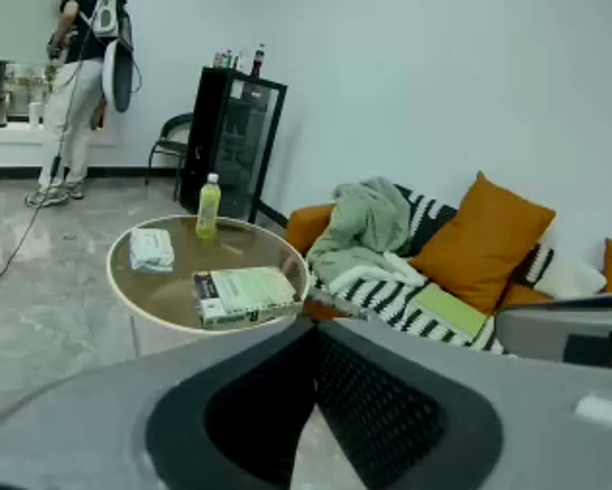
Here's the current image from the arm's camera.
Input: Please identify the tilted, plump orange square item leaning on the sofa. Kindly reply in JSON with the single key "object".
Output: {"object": "pillow"}
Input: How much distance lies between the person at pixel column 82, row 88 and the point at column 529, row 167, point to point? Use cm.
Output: 251.5 cm.
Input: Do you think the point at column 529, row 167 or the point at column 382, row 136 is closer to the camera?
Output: The point at column 529, row 167.
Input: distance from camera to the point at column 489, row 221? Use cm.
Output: 107.2 cm.
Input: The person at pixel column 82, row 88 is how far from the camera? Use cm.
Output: 139.5 cm.
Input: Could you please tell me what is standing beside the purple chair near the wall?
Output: The chair near the wall is actually dark rather than purple, and a black cabinet stands beside it.
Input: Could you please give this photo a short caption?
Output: Lounge with round table and sofa
